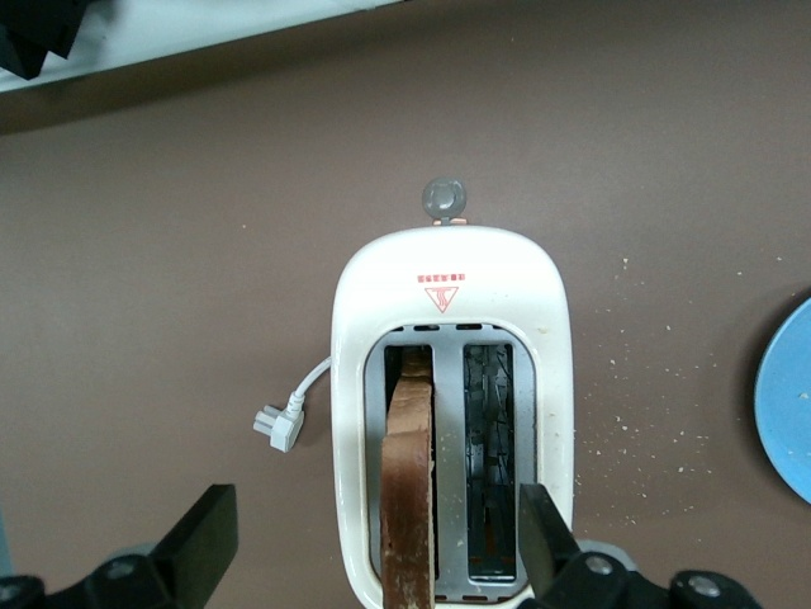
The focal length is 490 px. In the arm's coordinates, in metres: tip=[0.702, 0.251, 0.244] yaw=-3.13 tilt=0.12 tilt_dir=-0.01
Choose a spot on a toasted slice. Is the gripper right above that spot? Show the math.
Toasted slice: pixel (408, 480)
Spot straight below the gripper: (391, 464)
Error right in the picture ≈ 0.007 m
Error up in the picture ≈ -0.005 m
Picture right, in the arm's axes = (cos(yaw), sin(yaw)) = (cos(-3.13), sin(-3.13)) = (-1.000, -0.012)
Picture up, in the arm's axes = (-sin(yaw), cos(yaw)) = (0.012, -1.000)
Move = error right × picture right + error up × picture up = 0.007 × (-1.000, -0.012) + (-0.005) × (0.012, -1.000) = (-0.007, 0.005) m
Goal = tip + move = (0.702, 0.251) + (-0.007, 0.005) = (0.695, 0.256) m
Distance to move = √((-0.007)² + 0.005²) = 0.009 m
Lined up (within 0.02 m)? 0.009 < 0.02, so yes
